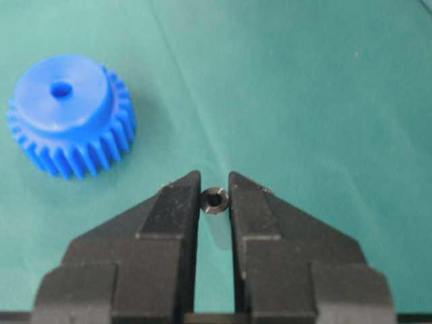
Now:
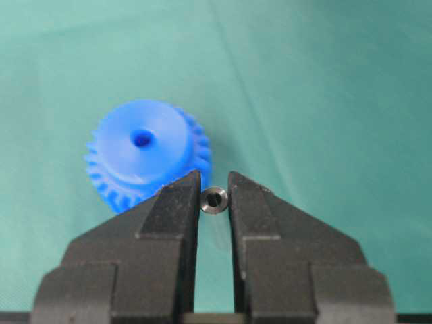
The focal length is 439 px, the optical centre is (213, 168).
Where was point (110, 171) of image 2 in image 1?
[28, 121]
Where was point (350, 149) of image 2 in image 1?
[269, 101]
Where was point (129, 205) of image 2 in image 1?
[51, 155]
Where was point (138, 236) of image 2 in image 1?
on the gripper
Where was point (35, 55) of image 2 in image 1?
out of view
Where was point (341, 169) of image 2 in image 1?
[261, 118]
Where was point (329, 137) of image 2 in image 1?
[250, 91]
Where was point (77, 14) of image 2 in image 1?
out of view
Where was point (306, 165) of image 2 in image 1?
[227, 116]
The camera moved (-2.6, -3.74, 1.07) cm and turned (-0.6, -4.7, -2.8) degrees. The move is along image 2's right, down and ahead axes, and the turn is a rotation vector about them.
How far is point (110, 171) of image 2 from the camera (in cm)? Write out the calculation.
In image 1: (28, 121)
Lens distortion: small
With the camera's turn undone = (28, 121) rotated by (0.6, 4.7, 2.8) degrees = (71, 110)
Shift in y = 110 − 171 = -61 px
Pixels from centre = 110 − 168 = -58 px
Depth = (focal length × move down − pixels from centre × move ahead) ÷ shift = (439 × (-3.74) − (-58) × 1.07) ÷ (-61) = (-1641.86 − (-62.06)) ÷ (-61) = -1579.8 ÷ (-61) = 25.9 cm
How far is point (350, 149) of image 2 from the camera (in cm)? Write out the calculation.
In image 1: (269, 101)
Lens distortion: small
With the camera's turn undone = (269, 101) rotated by (0.6, 4.7, 2.8) degrees = (310, 99)
Shift in y = 99 − 149 = -50 px
Pixels from centre = 99 − 168 = -69 px
Depth = (focal length × move down − pixels from centre × move ahead) ÷ shift = (439 × (-3.74) − (-69) × 1.07) ÷ (-50) = (-1641.86 − (-73.83)) ÷ (-50) = -1568.03 ÷ (-50) = 31.4 cm
